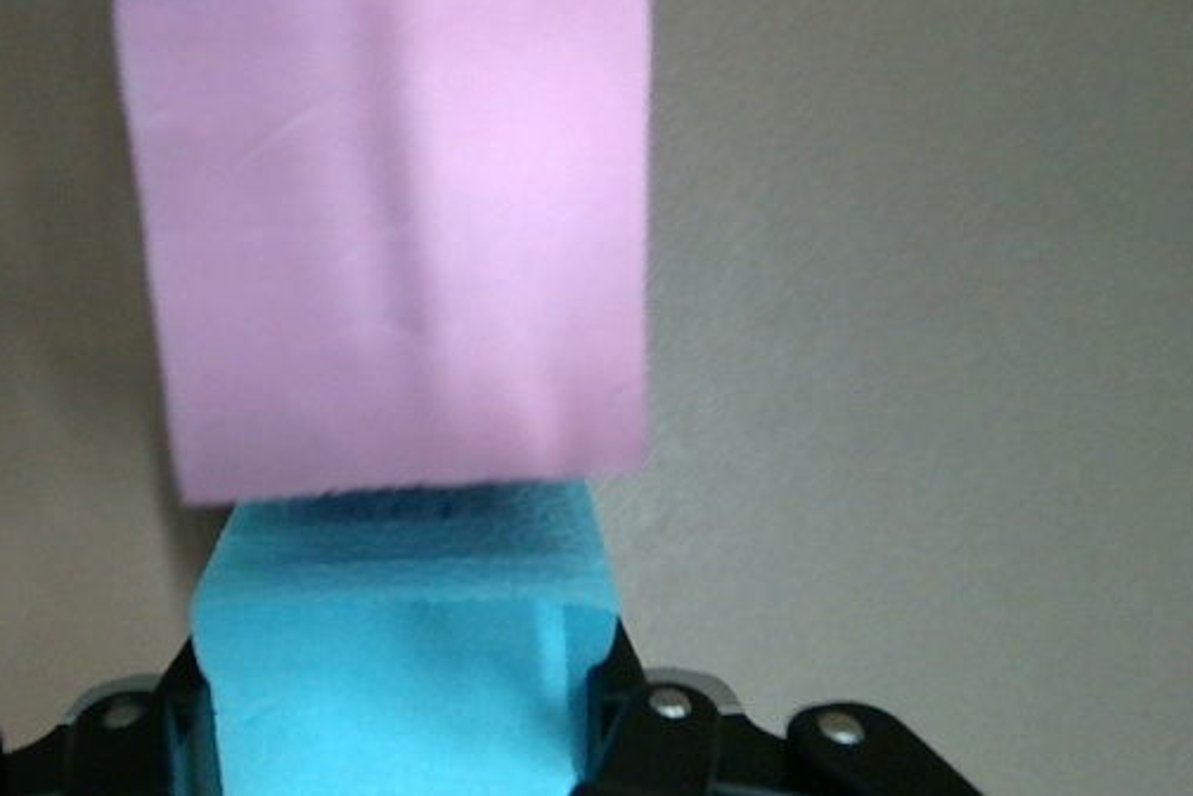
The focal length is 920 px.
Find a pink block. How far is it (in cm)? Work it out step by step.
Location: (389, 171)
Opposite edges: (148, 244), (643, 231)
Span in pixels = √((643 − 148)² + (244 − 231)²) = 495 px
Real span ≈ 5.7 cm
Distance = focal length × real span ÷ span in pixels = 920 × 5.7 ÷ 495 = 10.6 cm
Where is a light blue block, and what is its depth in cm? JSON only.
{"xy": [401, 645], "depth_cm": 11.7}
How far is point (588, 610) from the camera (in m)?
0.12
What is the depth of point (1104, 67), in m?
0.17
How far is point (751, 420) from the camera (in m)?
0.18
